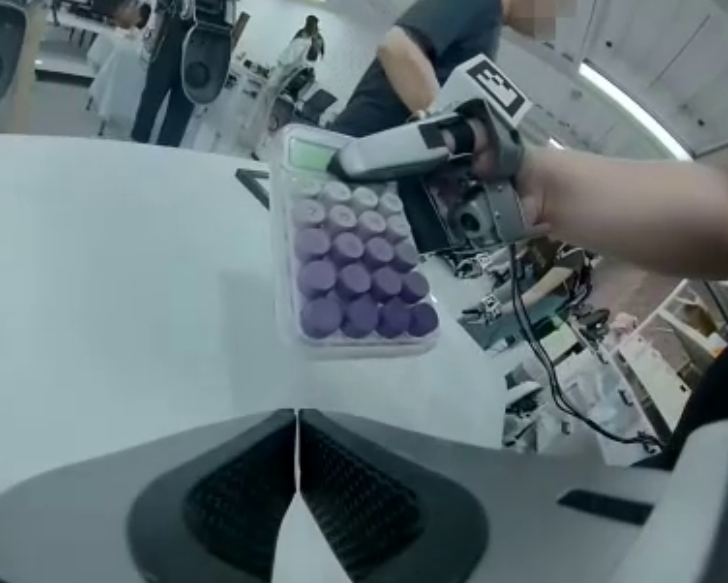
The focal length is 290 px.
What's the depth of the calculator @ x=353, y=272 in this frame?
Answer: Approximately 6.0 inches.
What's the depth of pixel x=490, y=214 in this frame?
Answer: Approximately 9.1 inches.
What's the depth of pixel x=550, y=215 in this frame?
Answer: Approximately 10.1 inches.
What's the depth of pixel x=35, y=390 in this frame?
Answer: Approximately 3.7 inches.
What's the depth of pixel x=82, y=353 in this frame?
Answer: Approximately 5.0 inches.
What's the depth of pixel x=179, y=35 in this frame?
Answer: Approximately 40.4 inches.
